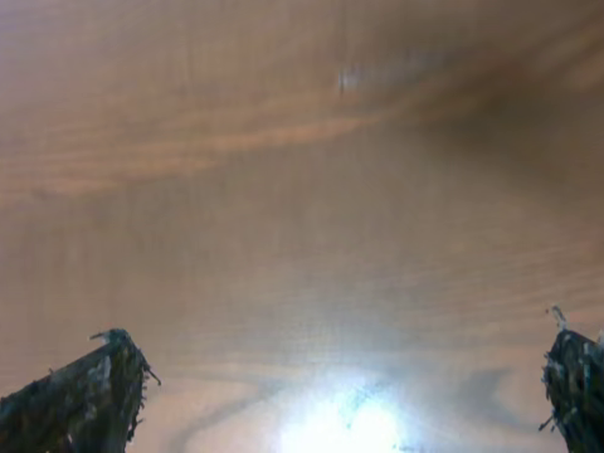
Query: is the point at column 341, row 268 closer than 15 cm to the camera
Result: no
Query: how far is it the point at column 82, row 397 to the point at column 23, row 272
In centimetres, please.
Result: approximately 39.4 cm
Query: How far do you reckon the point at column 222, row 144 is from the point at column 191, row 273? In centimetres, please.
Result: approximately 11.1 cm
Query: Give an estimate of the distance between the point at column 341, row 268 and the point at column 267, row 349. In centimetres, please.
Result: approximately 8.5 cm
